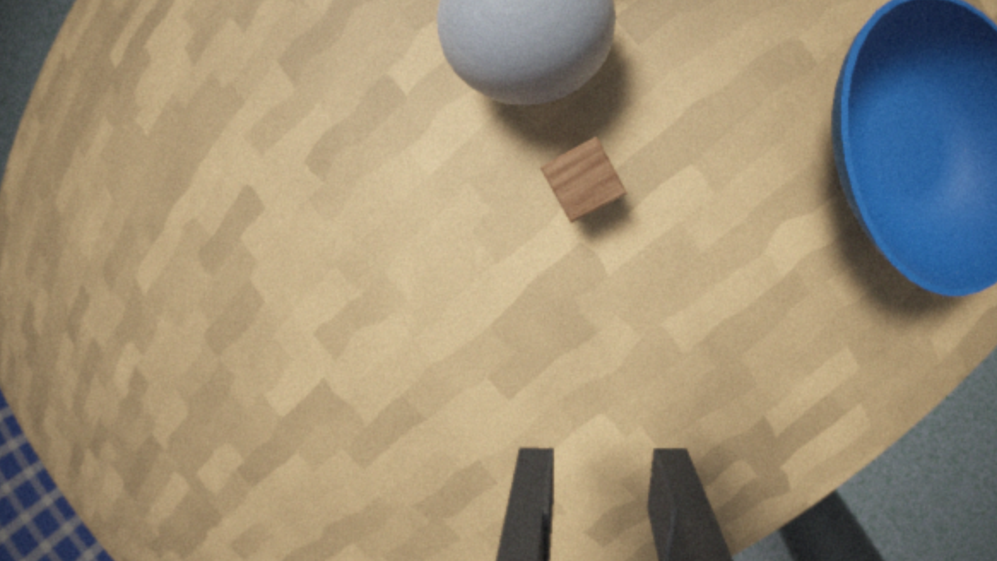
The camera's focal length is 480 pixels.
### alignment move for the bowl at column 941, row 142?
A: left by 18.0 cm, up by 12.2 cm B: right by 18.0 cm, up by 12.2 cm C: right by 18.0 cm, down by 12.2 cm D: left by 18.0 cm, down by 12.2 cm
B

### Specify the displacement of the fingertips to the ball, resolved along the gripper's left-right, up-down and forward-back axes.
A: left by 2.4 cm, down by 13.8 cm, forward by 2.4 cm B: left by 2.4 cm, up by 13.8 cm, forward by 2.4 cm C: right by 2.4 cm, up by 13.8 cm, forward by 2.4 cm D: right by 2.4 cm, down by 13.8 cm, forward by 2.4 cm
B

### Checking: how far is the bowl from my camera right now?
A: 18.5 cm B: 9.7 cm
A

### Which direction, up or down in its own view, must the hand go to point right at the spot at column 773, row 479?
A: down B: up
A

